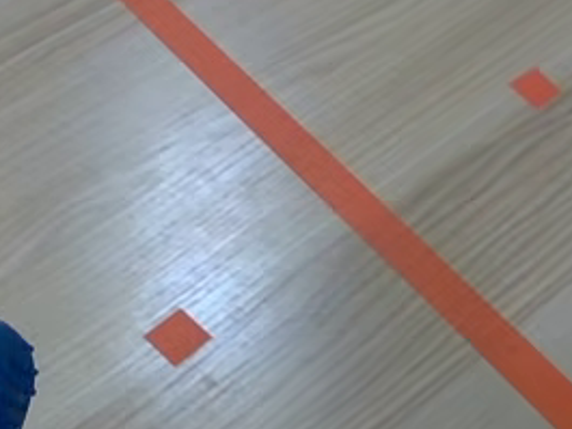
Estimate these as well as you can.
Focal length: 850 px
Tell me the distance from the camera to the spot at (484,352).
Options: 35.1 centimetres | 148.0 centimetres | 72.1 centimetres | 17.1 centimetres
35.1 centimetres
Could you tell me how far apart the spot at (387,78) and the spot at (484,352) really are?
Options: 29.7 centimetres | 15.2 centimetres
15.2 centimetres
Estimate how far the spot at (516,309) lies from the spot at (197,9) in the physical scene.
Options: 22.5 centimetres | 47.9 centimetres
22.5 centimetres
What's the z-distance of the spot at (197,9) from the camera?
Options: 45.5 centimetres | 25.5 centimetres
45.5 centimetres
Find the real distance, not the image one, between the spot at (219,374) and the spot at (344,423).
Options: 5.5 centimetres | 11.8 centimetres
5.5 centimetres
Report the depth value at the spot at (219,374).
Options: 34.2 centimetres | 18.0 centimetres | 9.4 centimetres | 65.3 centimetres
34.2 centimetres
